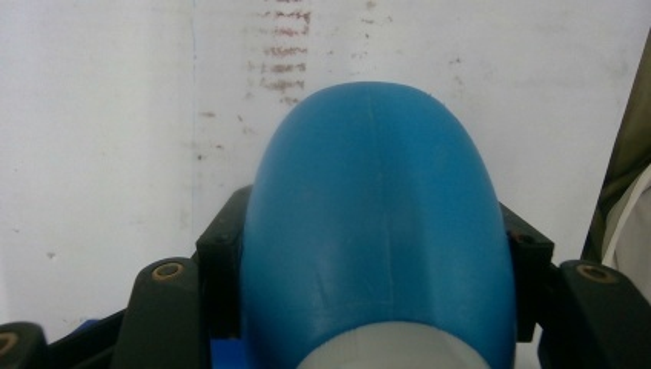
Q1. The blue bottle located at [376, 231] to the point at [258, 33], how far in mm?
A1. about 191 mm

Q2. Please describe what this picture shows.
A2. A rounded blue and whitish object sits between the black jaws of a gripper, above a pale surface with brownish marks.

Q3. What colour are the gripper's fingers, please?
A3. Black

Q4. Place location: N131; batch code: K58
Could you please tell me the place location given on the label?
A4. N131

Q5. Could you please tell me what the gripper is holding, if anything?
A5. The gripper is holding a smooth, rounded blue object with a pale section.

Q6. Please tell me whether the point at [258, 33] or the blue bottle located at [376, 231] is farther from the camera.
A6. the point at [258, 33]

